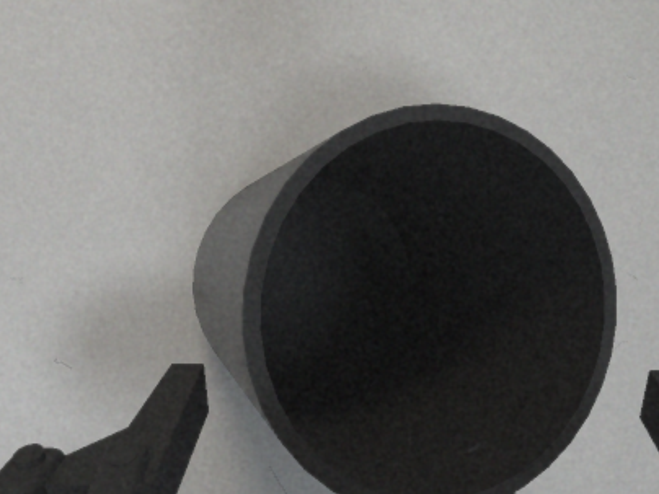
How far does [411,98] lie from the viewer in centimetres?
23.0

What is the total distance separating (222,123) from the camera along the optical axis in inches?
8.34

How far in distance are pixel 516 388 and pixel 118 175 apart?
0.13m

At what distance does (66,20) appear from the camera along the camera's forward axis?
200 mm

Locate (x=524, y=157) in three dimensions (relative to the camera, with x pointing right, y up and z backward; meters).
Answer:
(0.039, 0.018, -0.127)

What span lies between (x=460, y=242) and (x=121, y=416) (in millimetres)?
114

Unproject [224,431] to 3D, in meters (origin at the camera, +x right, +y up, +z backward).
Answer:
(-0.033, -0.058, -0.212)

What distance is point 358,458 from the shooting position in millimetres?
138

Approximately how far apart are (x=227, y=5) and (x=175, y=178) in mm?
58

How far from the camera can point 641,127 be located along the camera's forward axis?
0.26m

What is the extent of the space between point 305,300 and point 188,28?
94 mm

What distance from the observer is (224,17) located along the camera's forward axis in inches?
8.35

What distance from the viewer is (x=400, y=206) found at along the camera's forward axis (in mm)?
206

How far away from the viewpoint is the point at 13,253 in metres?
0.20
